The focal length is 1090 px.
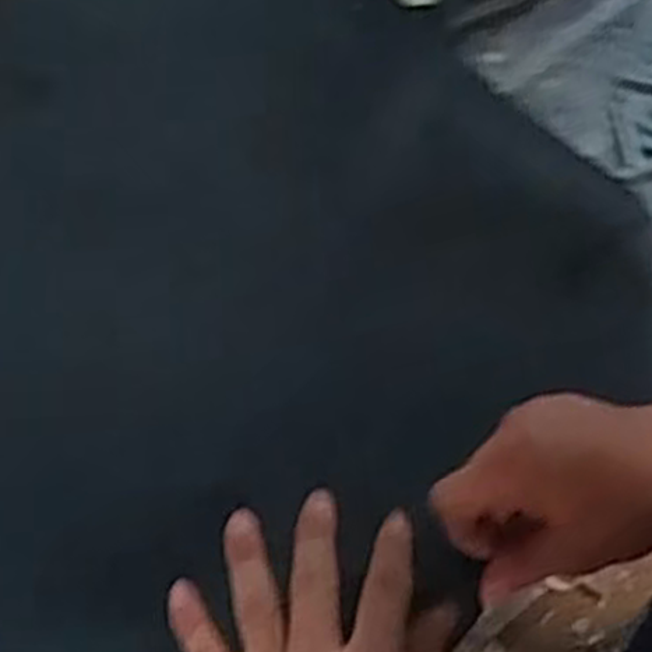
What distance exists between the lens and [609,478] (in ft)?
1.764

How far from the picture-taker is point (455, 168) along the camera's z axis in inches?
27.82

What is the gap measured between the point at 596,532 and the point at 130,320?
1.085 feet

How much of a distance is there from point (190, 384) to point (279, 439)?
7.9cm

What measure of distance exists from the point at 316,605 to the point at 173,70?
47.6cm

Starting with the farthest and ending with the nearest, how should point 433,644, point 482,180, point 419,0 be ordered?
1. point 419,0
2. point 482,180
3. point 433,644

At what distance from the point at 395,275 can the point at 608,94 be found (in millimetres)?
679

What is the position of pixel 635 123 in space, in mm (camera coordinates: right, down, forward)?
(364, -237, 1261)

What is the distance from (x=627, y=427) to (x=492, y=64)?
824 mm

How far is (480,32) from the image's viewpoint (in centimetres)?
127.3

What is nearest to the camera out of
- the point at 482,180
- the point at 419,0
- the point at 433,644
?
the point at 433,644

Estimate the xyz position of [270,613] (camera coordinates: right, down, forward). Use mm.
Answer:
(-26, 133, 518)

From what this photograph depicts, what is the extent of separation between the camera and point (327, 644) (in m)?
0.512

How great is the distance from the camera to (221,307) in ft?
2.382

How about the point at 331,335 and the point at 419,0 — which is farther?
the point at 419,0

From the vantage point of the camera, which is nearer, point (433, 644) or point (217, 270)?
point (433, 644)

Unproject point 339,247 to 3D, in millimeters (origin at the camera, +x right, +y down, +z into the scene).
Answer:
(9, -52, 714)

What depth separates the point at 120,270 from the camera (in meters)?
0.694

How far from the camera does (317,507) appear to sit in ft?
1.831

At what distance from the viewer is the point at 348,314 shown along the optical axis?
0.744 meters

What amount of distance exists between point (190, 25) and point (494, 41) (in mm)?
562

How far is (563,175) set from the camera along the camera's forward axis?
0.713 metres

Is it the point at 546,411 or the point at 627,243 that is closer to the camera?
the point at 546,411
